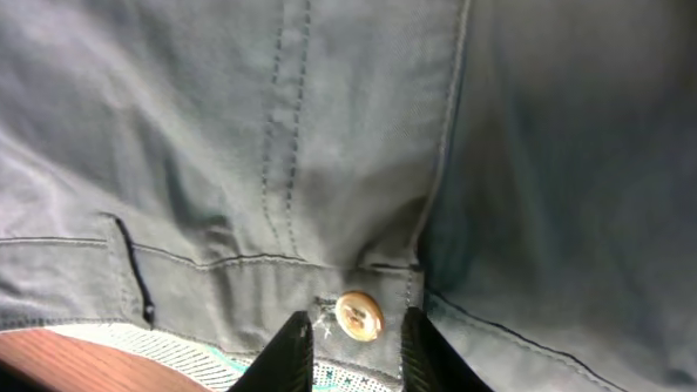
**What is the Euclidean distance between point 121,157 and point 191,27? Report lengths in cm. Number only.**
4.5

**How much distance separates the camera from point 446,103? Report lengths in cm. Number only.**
8.1

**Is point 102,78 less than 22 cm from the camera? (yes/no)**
yes

